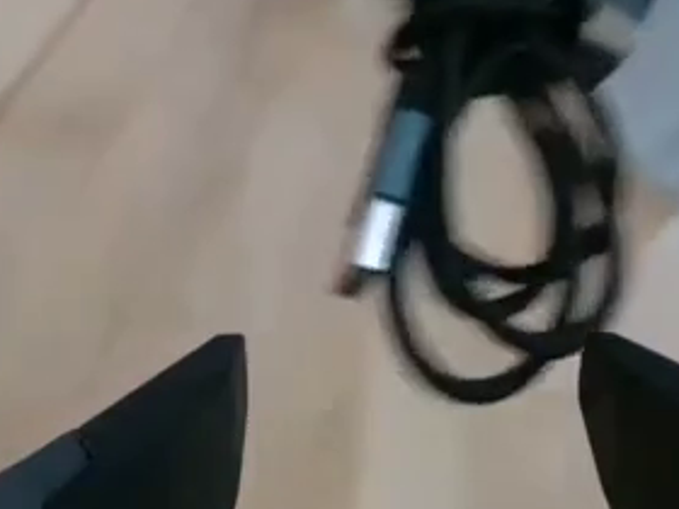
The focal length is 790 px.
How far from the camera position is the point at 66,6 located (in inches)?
16.30

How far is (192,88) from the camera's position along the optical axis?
0.417 m

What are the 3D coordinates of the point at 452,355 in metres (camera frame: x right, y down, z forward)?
(0.053, 0.048, 0.375)

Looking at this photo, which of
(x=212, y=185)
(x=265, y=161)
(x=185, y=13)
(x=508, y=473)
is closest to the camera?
(x=508, y=473)

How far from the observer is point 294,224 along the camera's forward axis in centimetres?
38.4

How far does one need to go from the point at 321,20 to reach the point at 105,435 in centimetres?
49.4

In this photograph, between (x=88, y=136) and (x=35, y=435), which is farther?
(x=88, y=136)

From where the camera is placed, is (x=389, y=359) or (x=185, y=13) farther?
(x=185, y=13)

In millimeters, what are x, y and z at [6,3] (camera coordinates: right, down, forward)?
(-169, -128, 392)

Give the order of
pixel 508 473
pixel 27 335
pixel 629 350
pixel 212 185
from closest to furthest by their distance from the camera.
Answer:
1. pixel 629 350
2. pixel 27 335
3. pixel 508 473
4. pixel 212 185

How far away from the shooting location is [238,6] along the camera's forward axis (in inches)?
19.64

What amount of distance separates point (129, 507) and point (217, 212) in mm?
306

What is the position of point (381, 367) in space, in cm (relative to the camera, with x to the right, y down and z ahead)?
(1.9, 5.0, 34.9)

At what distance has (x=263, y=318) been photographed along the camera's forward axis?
33.4cm

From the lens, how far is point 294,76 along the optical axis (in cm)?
47.3

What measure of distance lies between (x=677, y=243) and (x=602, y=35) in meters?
0.264

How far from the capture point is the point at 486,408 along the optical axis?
14.26 inches

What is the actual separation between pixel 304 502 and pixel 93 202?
0.498 ft

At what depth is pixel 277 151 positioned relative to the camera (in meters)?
0.416

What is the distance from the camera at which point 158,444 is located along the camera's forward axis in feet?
0.236

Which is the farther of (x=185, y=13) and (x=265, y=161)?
(x=185, y=13)

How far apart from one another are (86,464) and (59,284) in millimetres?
245
